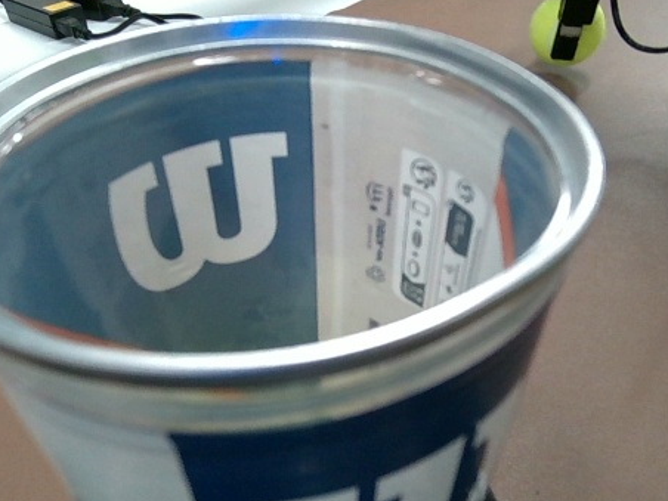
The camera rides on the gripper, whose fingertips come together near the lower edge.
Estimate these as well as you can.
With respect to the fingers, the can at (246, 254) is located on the left.
